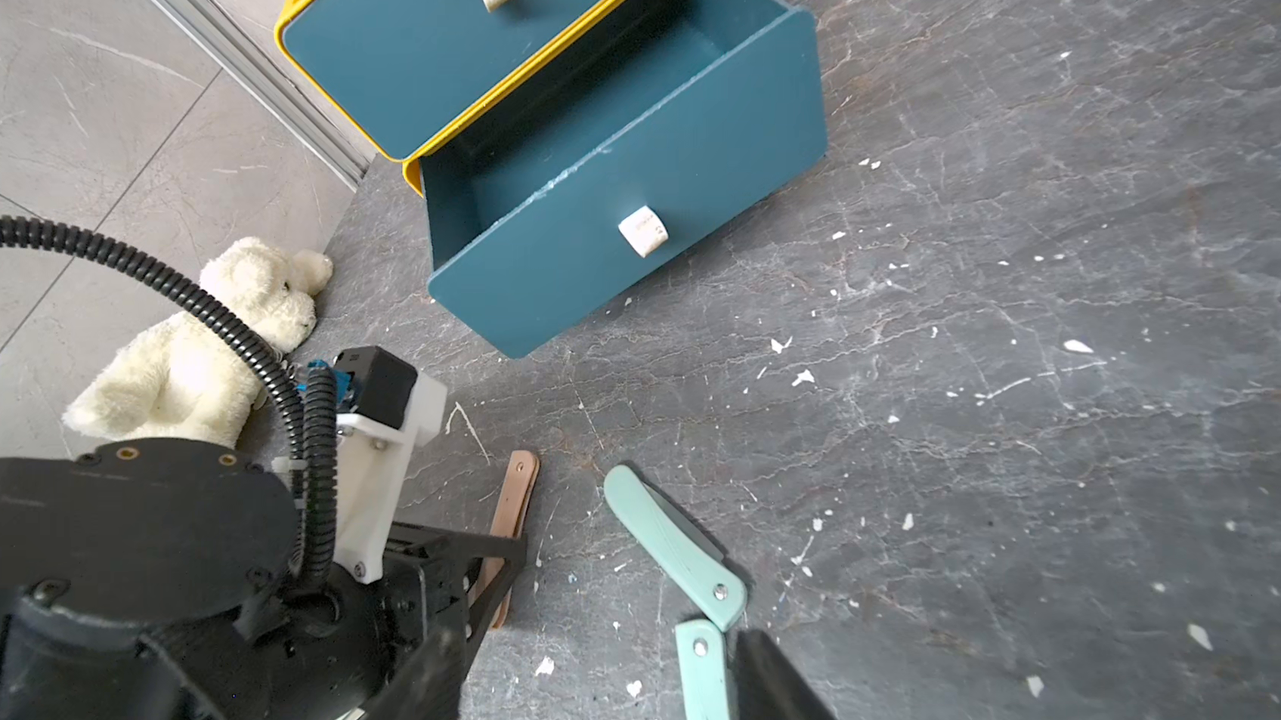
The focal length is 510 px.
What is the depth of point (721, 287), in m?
0.329
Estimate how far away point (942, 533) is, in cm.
21.7
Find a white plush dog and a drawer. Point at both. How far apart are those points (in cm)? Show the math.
White plush dog: at (174, 386), depth ~ 47.7 cm
Drawer: at (672, 118), depth ~ 22.7 cm
Gap across the image ~ 45.0 cm
Depth gap = 47.7 - 22.7 = 25.0 cm
Straight-line distance = sqrt(gap across the image**2 + depth gap**2) = sqrt(45.0**2 + 25.0**2) = 51.5 cm
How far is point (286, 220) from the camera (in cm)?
69.1
